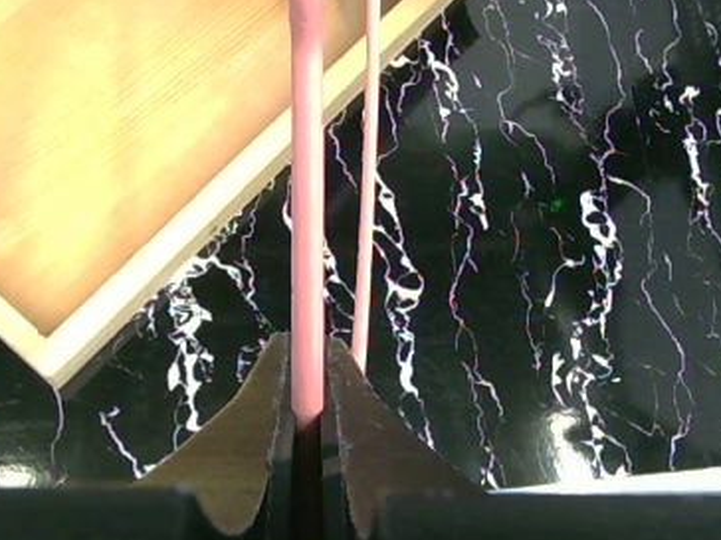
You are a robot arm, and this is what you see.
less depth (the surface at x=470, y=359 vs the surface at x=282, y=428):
The surface at x=282, y=428
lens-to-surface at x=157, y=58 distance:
51.0 cm
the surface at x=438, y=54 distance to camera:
57.5 cm
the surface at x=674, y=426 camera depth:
54.0 cm
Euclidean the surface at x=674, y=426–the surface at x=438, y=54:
31.3 cm
